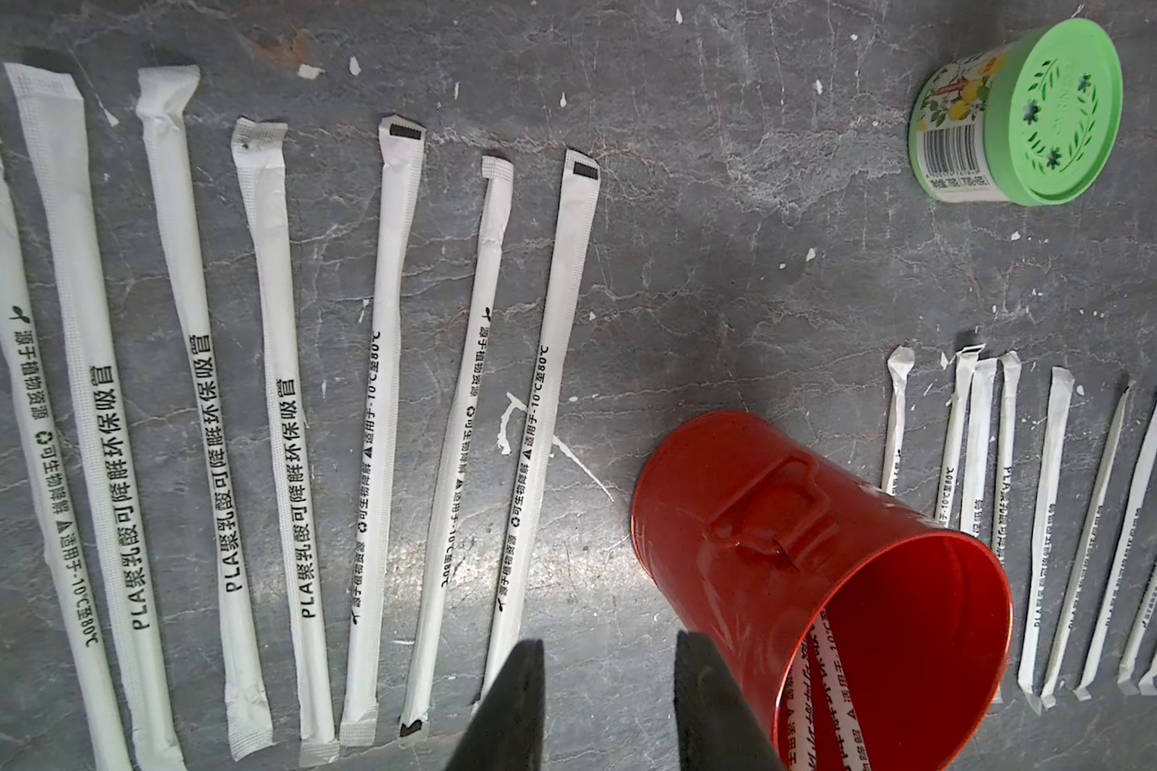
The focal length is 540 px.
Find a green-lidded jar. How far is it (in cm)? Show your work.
Location: (1013, 121)
Endpoints: (995, 49), (1043, 204)
Size in pixels = sqrt((1043 - 995)^2 + (204 - 49)^2) = 162 px
Actual size ≈ 6.5 cm
Distance = focal length * actual size / size in pixels = 540 * 6.5 / 162 = 21.7 cm
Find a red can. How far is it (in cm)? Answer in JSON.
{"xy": [766, 538], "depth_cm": 17.4}
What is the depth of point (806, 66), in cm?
23.9
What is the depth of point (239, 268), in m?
0.18
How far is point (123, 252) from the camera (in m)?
0.17
